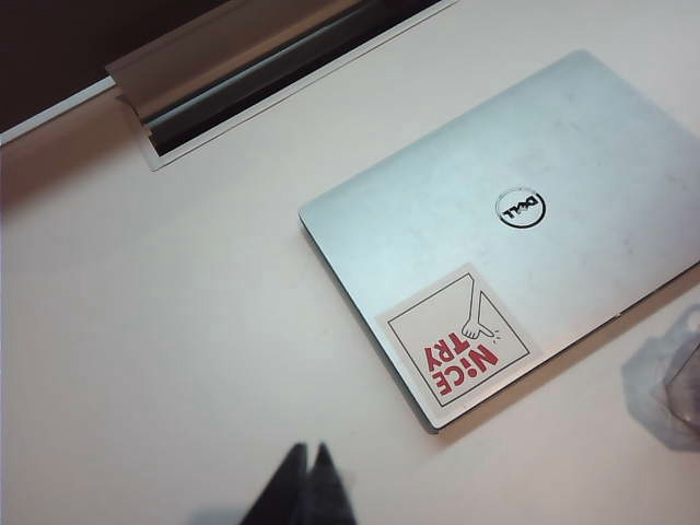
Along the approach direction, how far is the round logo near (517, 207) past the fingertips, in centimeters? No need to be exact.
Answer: 33 centimeters
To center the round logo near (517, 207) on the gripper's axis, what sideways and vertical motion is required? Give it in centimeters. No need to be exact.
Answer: right by 14 centimeters, down by 8 centimeters
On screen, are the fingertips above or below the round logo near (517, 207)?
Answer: below
